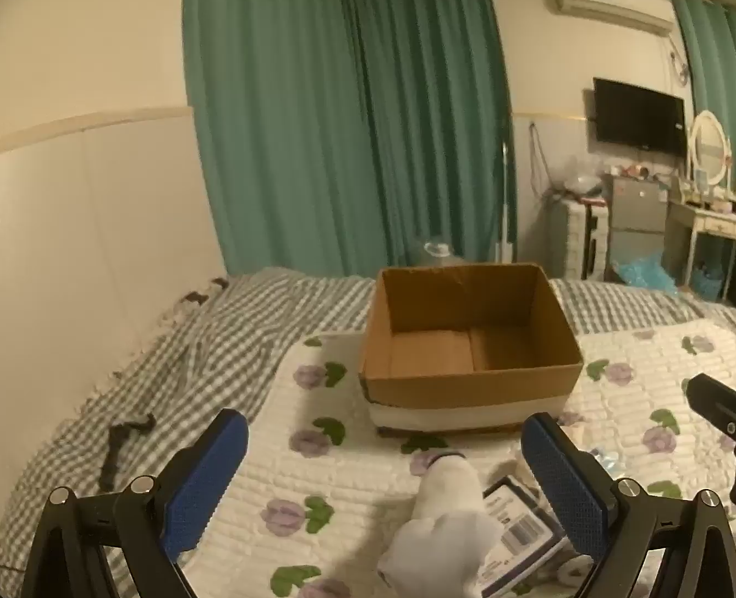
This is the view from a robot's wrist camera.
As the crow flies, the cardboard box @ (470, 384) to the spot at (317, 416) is 19.5 cm.
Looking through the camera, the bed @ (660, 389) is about 29.9 cm away.
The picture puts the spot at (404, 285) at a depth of 44.3 cm.
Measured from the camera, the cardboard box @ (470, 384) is 28.5 cm away.
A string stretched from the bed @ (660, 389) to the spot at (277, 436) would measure 48.2 cm.
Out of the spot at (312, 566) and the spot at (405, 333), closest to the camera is the spot at (312, 566).
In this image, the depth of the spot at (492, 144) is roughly 194.3 cm.
